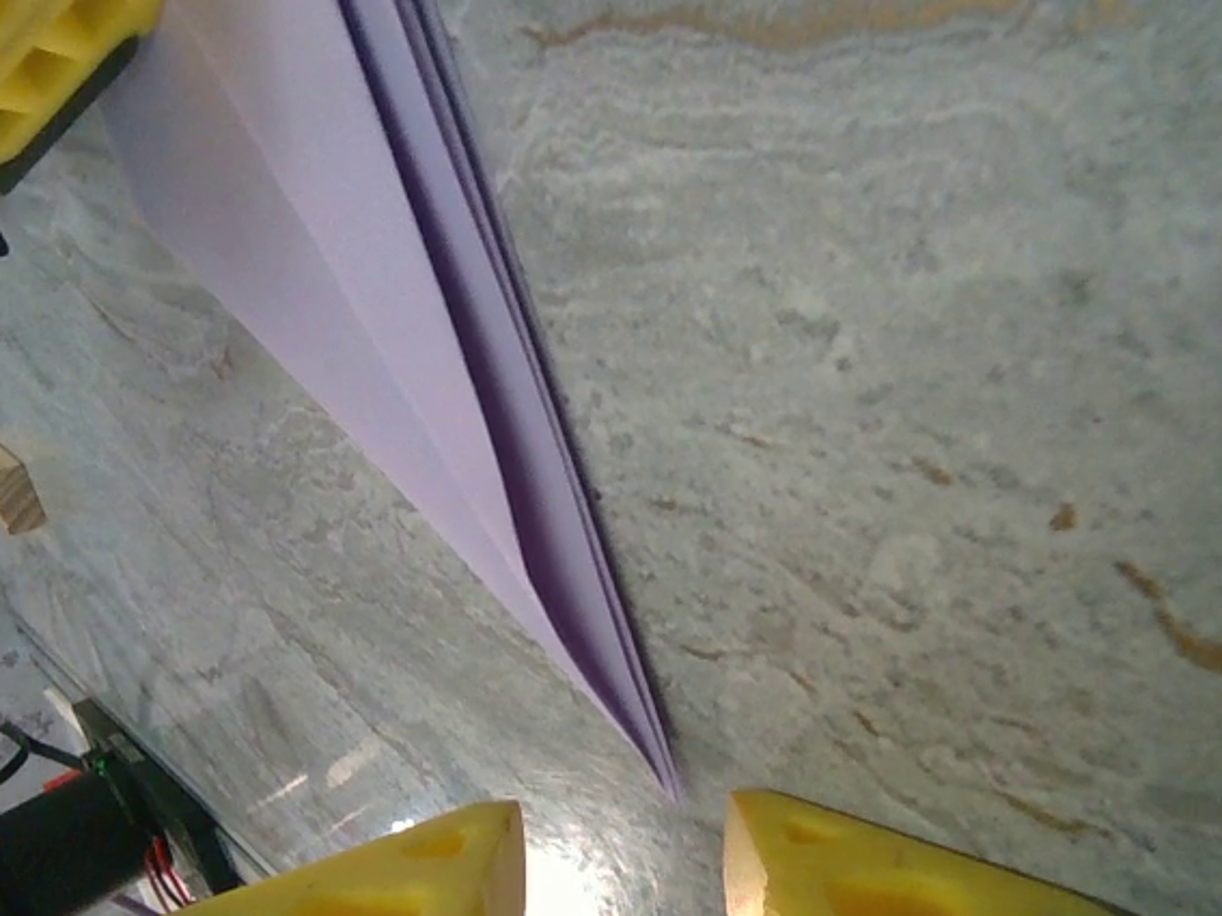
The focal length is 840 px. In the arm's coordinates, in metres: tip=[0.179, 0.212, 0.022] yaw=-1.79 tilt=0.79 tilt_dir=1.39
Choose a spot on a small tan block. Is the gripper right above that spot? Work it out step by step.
Small tan block: pixel (3, 483)
Going straight down, the gripper lands at: (690, 786)
Offset right in the image ≈ -0.355 m
Offset up in the image ≈ -0.064 m, after correcting for the viewing angle (in raw pixels, the point is above the landing spot)
Image right, in the arm's axes = (cos(yaw), sin(yaw)) = (cos(-1.79), sin(-1.79)) = (-0.217, -0.976)
Image up, in the arm's axes = (-sin(yaw), cos(yaw)) = (0.976, -0.217)
Move = offset right × image right + offset up × image up = -0.355 × (-0.217, -0.976) + (-0.064) × (0.976, -0.217) = (0.015, 0.360) m
New position = tip + move = (0.179, 0.212) + (0.015, 0.360) = (0.194, 0.572) m
Length of the move = √(0.015² + 0.360²) = 0.360 m
Lined up (within 0.02 m)? 0.360 ≥ 0.02, so no
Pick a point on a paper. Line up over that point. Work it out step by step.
Paper: pixel (292, 139)
Going straight down, the gripper lands at: (690, 786)
Offset right in the image ≈ -0.064 m
Offset up in the image ≈ 0.070 m
Image right, in the arm's axes = (cos(yaw), sin(yaw)) = (cos(-1.79), sin(-1.79)) = (-0.217, -0.976)
Image up, in the arm's axes = (-sin(yaw), cos(yaw)) = (0.976, -0.217)
Move = offset right × image right + offset up × image up = -0.064 × (-0.217, -0.976) + 0.070 × (0.976, -0.217) = (0.082, 0.047) m
New position = tip + move = (0.179, 0.212) + (0.082, 0.047) = (0.261, 0.259) m
Length of the move = √(0.082² + 0.047²) = 0.095 m
Already lined up (within 0.02 m)? 0.095 ≥ 0.02, so no
